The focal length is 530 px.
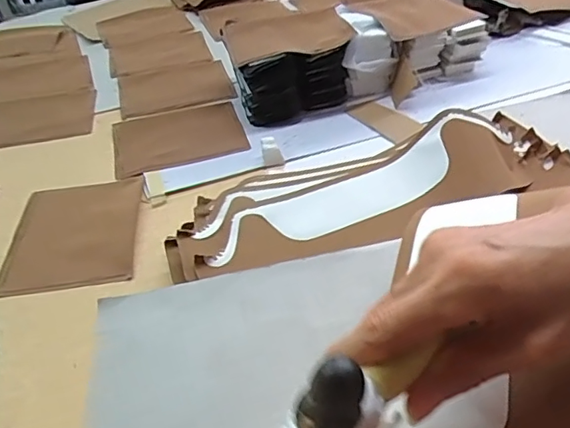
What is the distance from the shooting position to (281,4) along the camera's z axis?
3.855ft

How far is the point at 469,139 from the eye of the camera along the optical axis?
595mm

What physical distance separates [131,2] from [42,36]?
0.227 metres

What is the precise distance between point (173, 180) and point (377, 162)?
0.878ft

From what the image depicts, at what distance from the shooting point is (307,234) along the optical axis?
0.568 metres

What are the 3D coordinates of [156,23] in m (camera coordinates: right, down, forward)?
(-0.284, -0.419, 1.176)

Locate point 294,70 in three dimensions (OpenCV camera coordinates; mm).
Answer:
(14, -202, 750)

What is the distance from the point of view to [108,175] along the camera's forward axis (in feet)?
2.349

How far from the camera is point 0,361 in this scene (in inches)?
19.28

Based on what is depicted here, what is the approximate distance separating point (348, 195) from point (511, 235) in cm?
37.8

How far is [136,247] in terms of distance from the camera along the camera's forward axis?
597 millimetres

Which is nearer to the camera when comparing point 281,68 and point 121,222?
point 121,222

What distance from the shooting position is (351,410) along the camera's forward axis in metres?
0.197

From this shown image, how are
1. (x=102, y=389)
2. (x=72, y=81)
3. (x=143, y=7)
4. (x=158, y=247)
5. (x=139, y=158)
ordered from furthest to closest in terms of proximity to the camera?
(x=143, y=7)
(x=72, y=81)
(x=139, y=158)
(x=158, y=247)
(x=102, y=389)

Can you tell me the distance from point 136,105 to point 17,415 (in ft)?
1.740

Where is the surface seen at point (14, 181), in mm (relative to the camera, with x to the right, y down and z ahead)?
(-361, -44, 713)

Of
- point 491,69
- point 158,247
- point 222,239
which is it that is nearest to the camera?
point 222,239

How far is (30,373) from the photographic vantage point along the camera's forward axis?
47.9 cm

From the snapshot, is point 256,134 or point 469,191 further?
point 256,134

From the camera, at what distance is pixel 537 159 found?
61.0 centimetres

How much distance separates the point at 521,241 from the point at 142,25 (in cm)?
112.3

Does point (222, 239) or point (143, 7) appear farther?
point (143, 7)

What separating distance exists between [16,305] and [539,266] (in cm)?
50.7
